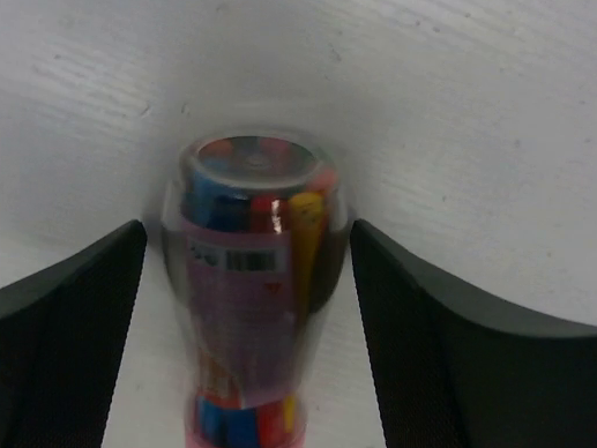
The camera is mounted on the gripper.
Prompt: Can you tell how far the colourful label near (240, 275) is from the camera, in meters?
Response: I'd estimate 0.123 meters.

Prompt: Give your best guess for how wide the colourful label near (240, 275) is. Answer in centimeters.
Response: Something like 3.1 centimeters.

